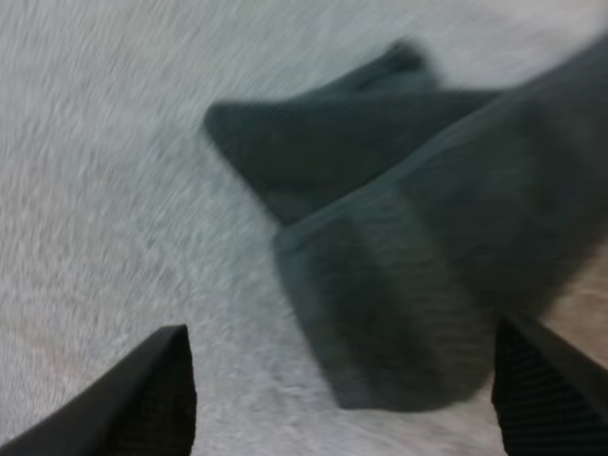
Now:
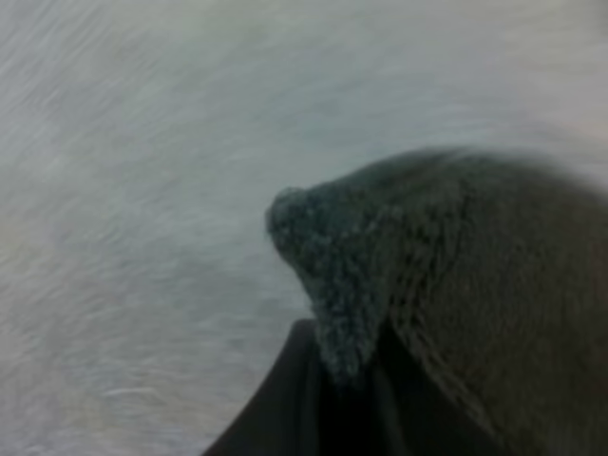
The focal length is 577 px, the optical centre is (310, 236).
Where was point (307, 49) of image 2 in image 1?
out of view
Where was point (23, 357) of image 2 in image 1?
out of view
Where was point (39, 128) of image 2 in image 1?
out of view
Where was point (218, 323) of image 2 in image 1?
[133, 222]
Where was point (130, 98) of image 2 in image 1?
out of view
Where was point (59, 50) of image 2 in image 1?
out of view
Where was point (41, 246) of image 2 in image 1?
out of view
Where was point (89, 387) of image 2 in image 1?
[5, 290]
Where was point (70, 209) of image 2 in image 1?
out of view
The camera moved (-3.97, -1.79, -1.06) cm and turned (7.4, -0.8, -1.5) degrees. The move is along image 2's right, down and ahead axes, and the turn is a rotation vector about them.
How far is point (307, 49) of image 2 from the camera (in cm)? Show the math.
In image 1: out of view, so can't triangulate
Depth by eye ≈ 35.3 cm
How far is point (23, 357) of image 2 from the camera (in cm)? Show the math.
In image 1: out of view, so can't triangulate
Depth by eye ≈ 33.4 cm
